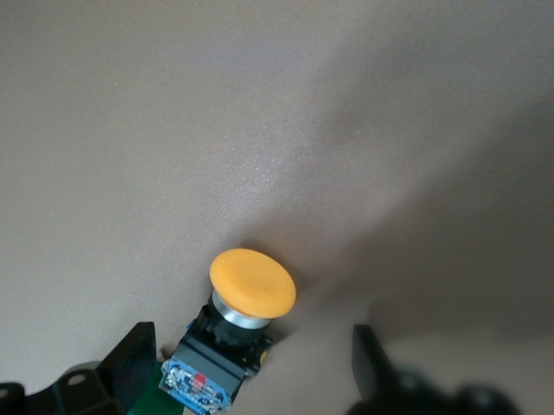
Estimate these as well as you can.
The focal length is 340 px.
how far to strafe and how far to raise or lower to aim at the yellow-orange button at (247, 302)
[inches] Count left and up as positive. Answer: [0.1, 1.0]
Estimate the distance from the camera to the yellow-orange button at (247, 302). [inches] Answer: 5.2
